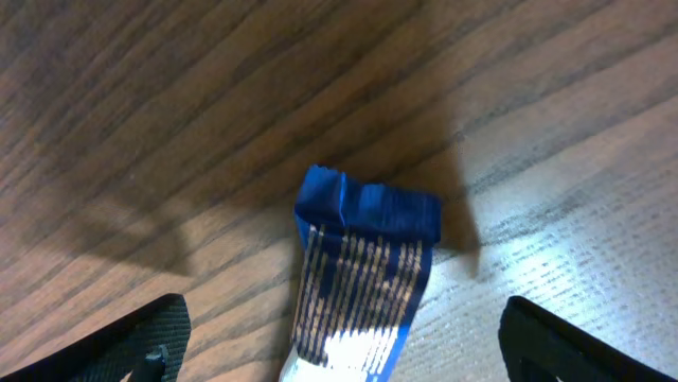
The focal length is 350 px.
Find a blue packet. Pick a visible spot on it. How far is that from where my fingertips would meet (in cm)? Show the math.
Where the fingertips would meet: pixel (337, 313), depth ≈ 9.5 cm
Blue packet: pixel (368, 224), depth ≈ 8.6 cm
Ahead = object depth - fingertip depth = 8.6 - 9.5 = -0.9 cm
Right of the fingertips ≈ 0.8 cm
Down from the fingertips ≈ -2.6 cm
Total distance = √(ahead² + right² + down²) = √((-0.9)² + 0.8² + (-2.6)²) = 2.9 cm
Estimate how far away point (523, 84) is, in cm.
8.4
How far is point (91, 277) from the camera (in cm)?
10.9
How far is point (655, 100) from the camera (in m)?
0.085
